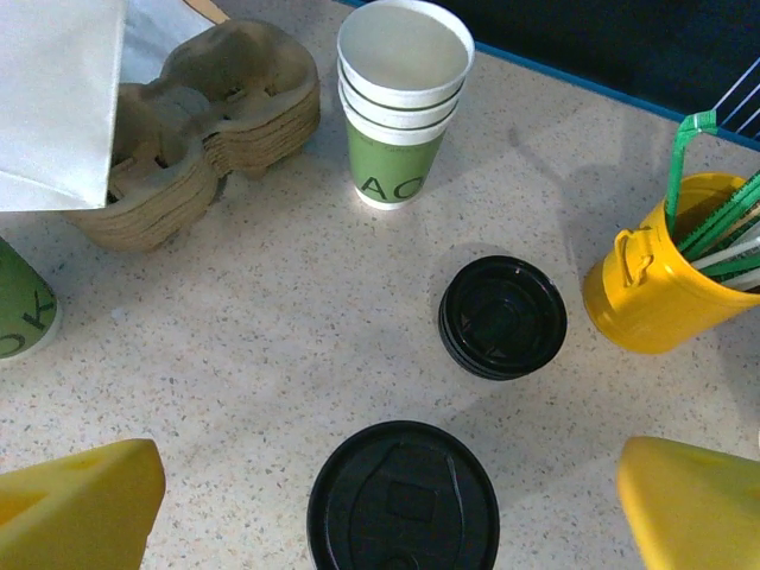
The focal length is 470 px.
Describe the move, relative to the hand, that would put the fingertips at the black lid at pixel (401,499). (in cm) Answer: Right: 0.7 centimeters, down: 10.1 centimeters, forward: 7.4 centimeters
